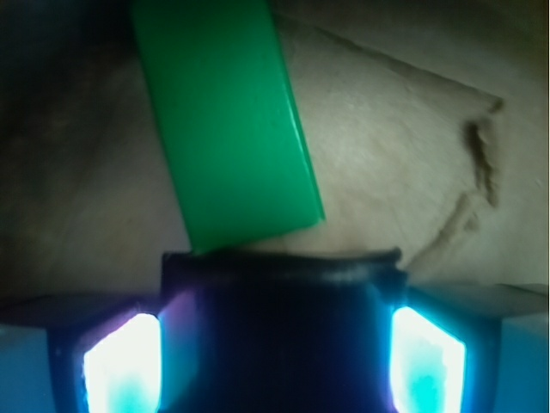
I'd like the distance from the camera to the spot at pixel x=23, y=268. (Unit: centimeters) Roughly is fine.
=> about 8 centimeters
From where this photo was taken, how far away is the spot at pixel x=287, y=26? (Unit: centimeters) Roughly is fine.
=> about 8 centimeters
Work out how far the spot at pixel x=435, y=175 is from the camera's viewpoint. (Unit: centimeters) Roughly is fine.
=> about 7 centimeters
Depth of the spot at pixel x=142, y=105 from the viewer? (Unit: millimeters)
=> about 77 millimeters
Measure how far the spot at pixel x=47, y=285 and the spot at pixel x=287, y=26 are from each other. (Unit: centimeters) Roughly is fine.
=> about 10 centimeters
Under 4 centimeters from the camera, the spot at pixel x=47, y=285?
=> no
